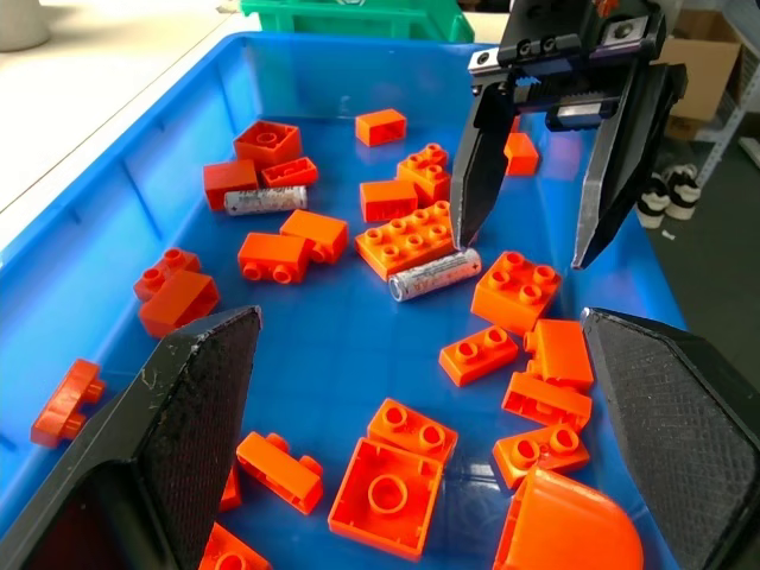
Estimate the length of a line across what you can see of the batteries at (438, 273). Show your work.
Actual size ≈ 4.8 cm
Edges: (391, 290), (480, 259)
Size in pixels = sqrt((480 - 391)^2 + (290 - 259)^2) = 94 px
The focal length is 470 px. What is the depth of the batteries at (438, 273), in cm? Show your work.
Distance = focal length * actual size / size in pixels = 470 * 4.8 / 94 = 24.0 cm
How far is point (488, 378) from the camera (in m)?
0.198
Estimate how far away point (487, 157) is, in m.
0.214
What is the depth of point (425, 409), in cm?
18.8
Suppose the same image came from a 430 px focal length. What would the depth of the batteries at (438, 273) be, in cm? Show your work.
Distance = focal length * actual size / size in pixels = 430 * 4.8 / 94 = 22.0 cm
